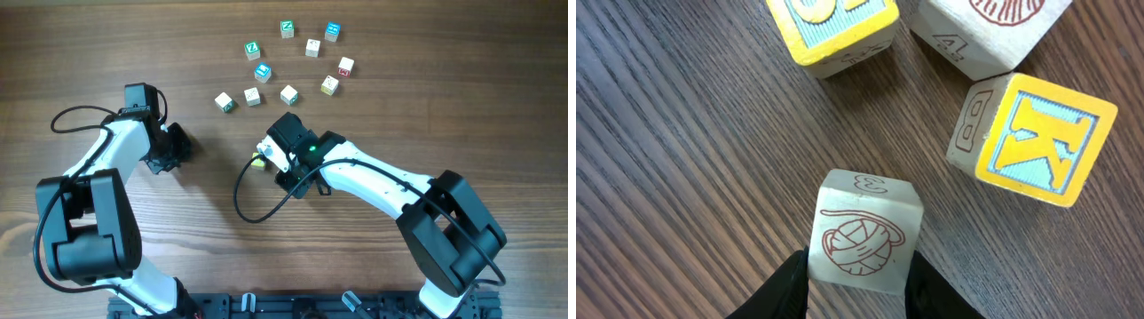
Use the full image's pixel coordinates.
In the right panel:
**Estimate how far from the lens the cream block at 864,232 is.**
Approx. 0.085 meters.

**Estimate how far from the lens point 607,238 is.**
Approx. 0.119 meters.

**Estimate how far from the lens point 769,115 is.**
Approx. 0.108 meters.

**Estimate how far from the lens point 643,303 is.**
Approx. 0.124 meters.

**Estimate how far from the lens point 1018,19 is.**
Approx. 0.071 meters.

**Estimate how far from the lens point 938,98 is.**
Approx. 0.104 meters.

